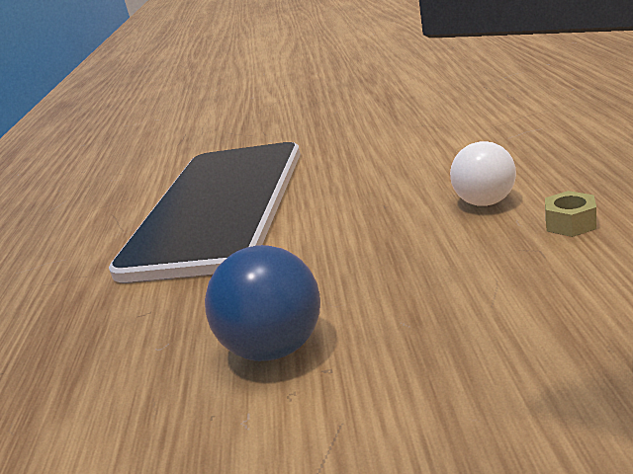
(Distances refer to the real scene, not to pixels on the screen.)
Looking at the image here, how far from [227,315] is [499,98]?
0.956 ft

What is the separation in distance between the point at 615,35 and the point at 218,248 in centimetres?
38.4

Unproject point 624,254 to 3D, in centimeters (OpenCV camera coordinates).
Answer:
(11.6, 0.7, 25.5)

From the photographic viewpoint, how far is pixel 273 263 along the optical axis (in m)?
0.22

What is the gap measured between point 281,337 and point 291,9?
801 mm

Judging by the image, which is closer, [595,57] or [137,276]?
[137,276]

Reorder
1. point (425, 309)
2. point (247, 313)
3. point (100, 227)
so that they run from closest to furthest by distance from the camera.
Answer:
point (247, 313), point (425, 309), point (100, 227)

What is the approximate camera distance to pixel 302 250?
12.08 inches

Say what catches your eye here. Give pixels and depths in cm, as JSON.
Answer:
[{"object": "phone", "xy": [209, 214], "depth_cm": 34.1}, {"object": "nut", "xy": [571, 218], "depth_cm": 26.9}]

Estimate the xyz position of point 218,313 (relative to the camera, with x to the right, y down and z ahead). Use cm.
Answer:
(-3.2, 2.5, 22.0)

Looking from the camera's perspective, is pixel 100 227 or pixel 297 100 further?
pixel 297 100

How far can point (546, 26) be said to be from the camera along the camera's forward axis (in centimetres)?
12.8

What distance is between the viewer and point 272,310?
0.708 feet

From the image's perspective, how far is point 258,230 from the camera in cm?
31.6

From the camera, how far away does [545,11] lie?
126 millimetres

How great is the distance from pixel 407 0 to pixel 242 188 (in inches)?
21.80

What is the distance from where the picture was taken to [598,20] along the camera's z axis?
4.79 inches

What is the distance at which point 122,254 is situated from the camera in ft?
1.05
